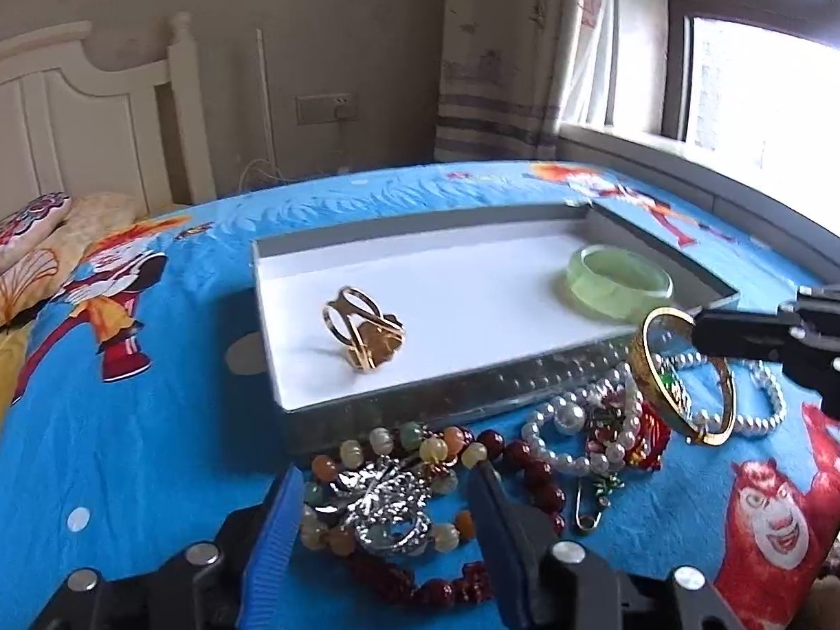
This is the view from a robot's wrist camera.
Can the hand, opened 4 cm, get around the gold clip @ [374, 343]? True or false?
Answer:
true
